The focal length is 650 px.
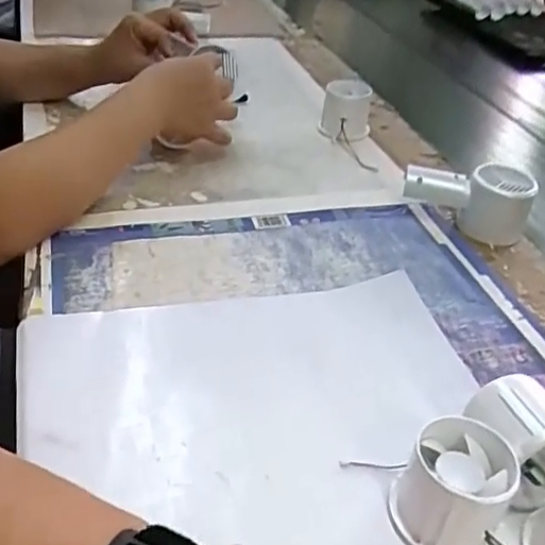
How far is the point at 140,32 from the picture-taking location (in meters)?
0.649

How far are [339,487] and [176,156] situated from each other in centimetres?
39.6

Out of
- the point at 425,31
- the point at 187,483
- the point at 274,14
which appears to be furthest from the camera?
the point at 425,31

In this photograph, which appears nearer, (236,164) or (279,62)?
(236,164)

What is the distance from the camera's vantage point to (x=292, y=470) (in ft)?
1.239

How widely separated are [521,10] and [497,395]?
1.124 m

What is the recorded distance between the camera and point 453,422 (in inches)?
13.97

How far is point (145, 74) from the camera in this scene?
0.595 meters

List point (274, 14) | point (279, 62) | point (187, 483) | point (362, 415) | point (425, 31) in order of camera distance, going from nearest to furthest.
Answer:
point (187, 483) < point (362, 415) < point (279, 62) < point (274, 14) < point (425, 31)

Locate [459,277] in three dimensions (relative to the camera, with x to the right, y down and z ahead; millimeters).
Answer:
(153, 4, 540)

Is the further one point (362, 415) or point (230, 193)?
point (230, 193)

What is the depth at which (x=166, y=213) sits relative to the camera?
568 millimetres

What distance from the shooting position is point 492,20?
1225 millimetres

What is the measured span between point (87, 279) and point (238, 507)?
0.692 ft

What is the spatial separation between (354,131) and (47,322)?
42.2cm

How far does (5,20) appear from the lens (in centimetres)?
113.8

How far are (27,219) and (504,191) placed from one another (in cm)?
39.2

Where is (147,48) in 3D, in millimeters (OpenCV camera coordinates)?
(-134, -239, 676)

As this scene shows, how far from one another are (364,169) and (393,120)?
16.2cm

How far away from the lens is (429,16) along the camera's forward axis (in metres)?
1.414

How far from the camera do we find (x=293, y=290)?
19.76 inches

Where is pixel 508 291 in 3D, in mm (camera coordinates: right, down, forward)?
(191, 15, 536)
